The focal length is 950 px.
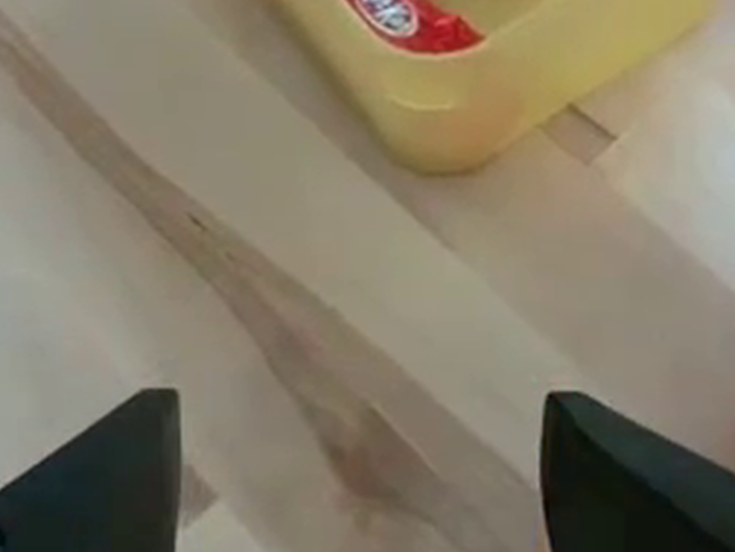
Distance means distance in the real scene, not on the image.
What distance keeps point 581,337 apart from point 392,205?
0.06 metres

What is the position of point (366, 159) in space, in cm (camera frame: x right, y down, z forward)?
(-0.1, -3.3, 27.2)

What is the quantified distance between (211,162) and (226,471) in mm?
91

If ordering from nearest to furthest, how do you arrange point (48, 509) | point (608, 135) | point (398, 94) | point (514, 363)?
point (48, 509), point (398, 94), point (514, 363), point (608, 135)

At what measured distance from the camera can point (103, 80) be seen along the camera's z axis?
0.29m

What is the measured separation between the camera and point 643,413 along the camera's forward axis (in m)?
0.24

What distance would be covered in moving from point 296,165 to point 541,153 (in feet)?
0.23

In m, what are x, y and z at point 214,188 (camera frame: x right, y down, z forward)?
(-0.044, -0.025, 0.271)

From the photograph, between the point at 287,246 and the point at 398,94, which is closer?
the point at 398,94

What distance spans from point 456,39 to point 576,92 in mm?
35

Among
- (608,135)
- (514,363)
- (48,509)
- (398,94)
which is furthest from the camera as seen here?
(608,135)

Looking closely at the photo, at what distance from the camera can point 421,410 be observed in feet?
0.79

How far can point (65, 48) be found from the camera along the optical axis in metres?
0.29

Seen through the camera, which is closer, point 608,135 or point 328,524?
point 328,524

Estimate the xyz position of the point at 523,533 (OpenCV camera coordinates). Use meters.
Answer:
(0.036, 0.061, 0.228)

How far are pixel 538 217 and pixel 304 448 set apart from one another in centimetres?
8.8

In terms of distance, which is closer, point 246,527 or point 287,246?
point 246,527

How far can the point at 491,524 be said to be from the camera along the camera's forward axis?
22.9 cm

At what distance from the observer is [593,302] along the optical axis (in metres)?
0.25

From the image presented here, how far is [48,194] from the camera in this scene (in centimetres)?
27.4

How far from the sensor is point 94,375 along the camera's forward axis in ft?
0.82

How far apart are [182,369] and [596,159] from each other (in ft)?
0.41

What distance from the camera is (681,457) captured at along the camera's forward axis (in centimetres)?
9.1
